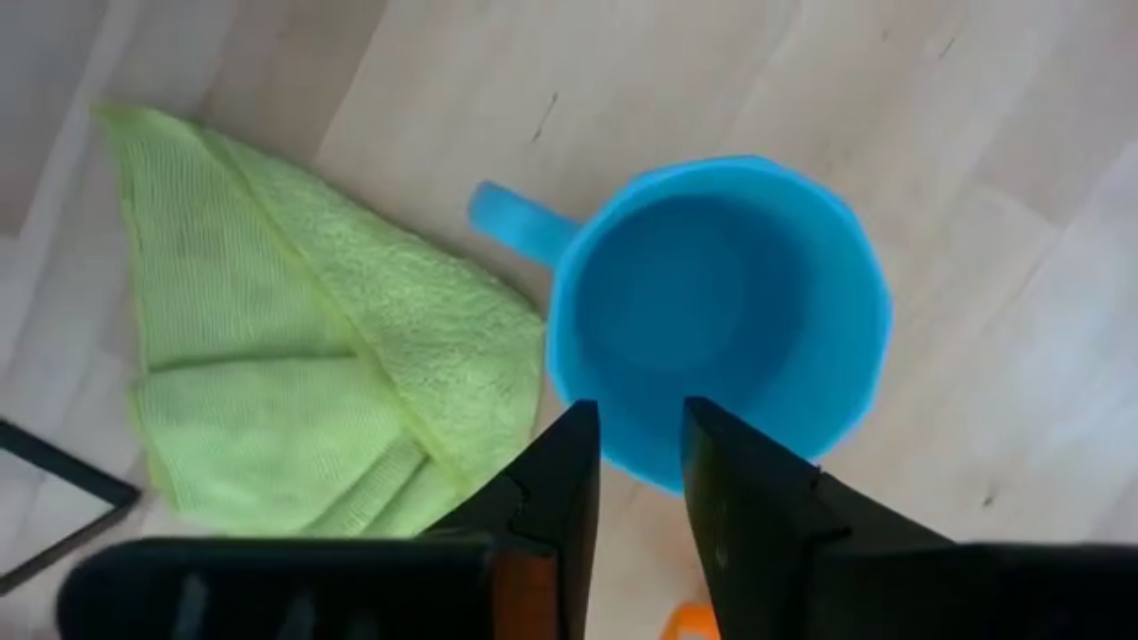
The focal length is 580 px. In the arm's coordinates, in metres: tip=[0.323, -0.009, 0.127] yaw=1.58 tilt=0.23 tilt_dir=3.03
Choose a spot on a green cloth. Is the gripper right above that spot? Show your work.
Green cloth: at (303, 374)
Going straight down, the gripper lands at: (594, 342)
Error right in the picture ≈ -0.111 m
Error up in the picture ≈ -0.011 m
Picture right, in the arm's axes = (cos(yaw), sin(yaw)) = (cos(1.58), sin(1.58)) = (-0.009, 1.000)
Picture up, in the arm's axes = (-sin(yaw), cos(yaw)) = (-1.000, -0.009)
Move = error right · picture right + error up · picture up = -0.111 · (-0.009, 1.000) + (-0.011) · (-1.000, -0.009) = (0.012, -0.111) m
Target = tip + move = (0.323, -0.009) + (0.012, -0.111) = (0.335, -0.120) m
Length of the move = √(0.012² + (-0.111)²) = 0.112 m
Lined up (within 0.02 m)? 0.112 ≥ 0.02, so no
